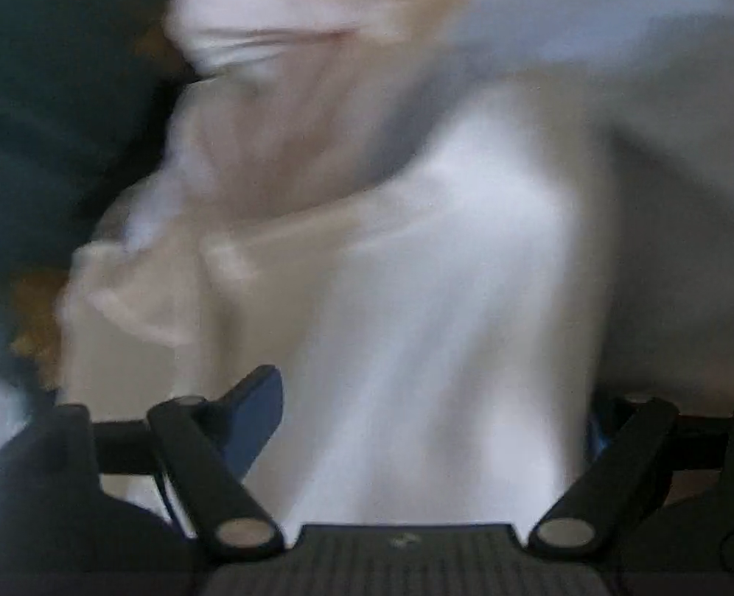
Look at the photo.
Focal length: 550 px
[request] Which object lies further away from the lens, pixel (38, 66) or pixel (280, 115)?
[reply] Of pixel (38, 66) and pixel (280, 115), the one with the larger depth is pixel (38, 66).
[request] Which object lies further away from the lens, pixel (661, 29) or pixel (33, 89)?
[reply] Of pixel (661, 29) and pixel (33, 89), the one with the larger depth is pixel (33, 89).
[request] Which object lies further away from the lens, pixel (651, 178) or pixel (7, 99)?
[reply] Of pixel (651, 178) and pixel (7, 99), the one with the larger depth is pixel (7, 99).
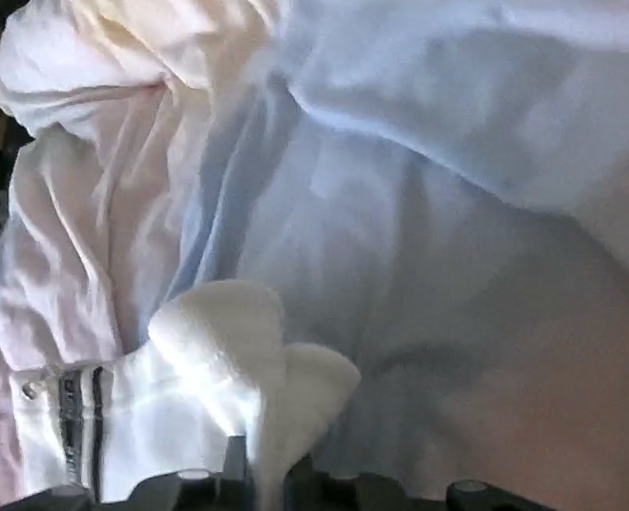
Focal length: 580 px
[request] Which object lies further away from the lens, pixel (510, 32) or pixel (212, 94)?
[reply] Of pixel (510, 32) and pixel (212, 94), the one with the larger depth is pixel (212, 94).
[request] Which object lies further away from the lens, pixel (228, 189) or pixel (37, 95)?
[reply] Of pixel (228, 189) and pixel (37, 95), the one with the larger depth is pixel (37, 95).
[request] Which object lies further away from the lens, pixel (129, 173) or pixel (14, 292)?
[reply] Of pixel (129, 173) and pixel (14, 292), the one with the larger depth is pixel (14, 292).
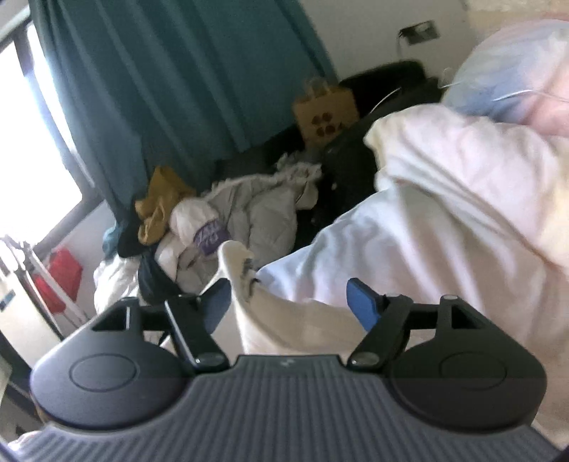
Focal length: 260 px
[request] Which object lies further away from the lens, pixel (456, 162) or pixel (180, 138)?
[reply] Of pixel (456, 162) and pixel (180, 138), the one with the larger depth is pixel (180, 138).
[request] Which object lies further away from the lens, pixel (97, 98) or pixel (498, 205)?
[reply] Of pixel (97, 98) and pixel (498, 205), the one with the larger depth is pixel (97, 98).
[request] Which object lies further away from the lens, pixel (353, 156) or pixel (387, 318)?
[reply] Of pixel (353, 156) and pixel (387, 318), the one with the larger depth is pixel (353, 156).
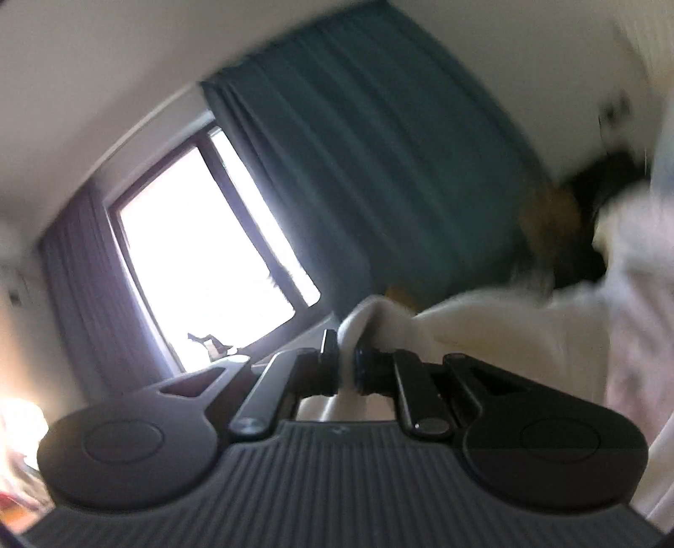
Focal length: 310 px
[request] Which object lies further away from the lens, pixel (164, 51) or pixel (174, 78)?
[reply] Of pixel (164, 51) and pixel (174, 78), the one with the larger depth is pixel (174, 78).
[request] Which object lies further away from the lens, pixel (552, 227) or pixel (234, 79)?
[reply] Of pixel (552, 227) and pixel (234, 79), the one with the larger depth is pixel (234, 79).
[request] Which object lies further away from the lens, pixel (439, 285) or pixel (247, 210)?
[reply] Of pixel (439, 285) and pixel (247, 210), the one with the larger depth is pixel (247, 210).
